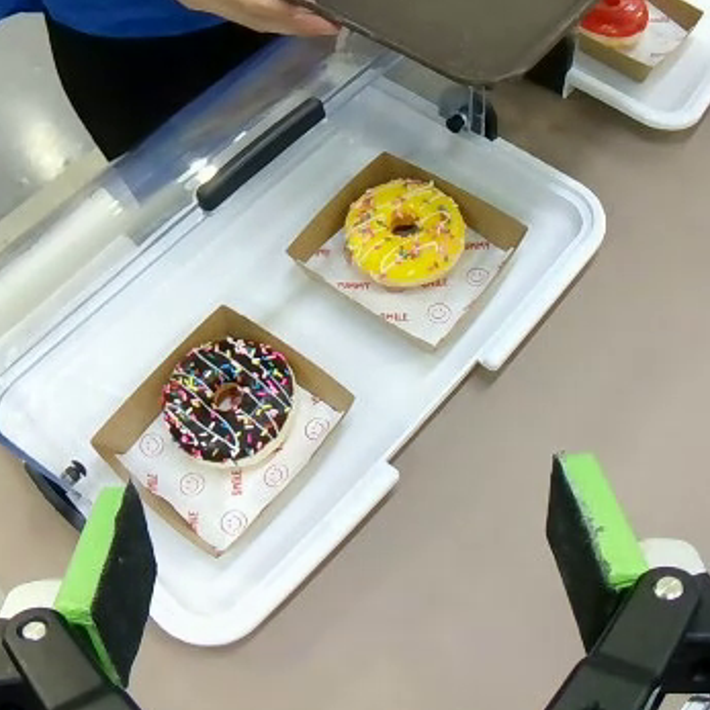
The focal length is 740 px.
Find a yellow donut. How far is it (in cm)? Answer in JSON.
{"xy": [406, 230], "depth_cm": 57.8}
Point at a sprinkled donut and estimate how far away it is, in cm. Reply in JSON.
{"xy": [228, 393], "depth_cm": 49.8}
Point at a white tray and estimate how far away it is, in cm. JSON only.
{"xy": [224, 258], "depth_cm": 60.4}
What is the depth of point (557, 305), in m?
0.55
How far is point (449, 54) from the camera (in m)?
0.42
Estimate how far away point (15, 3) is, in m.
0.78
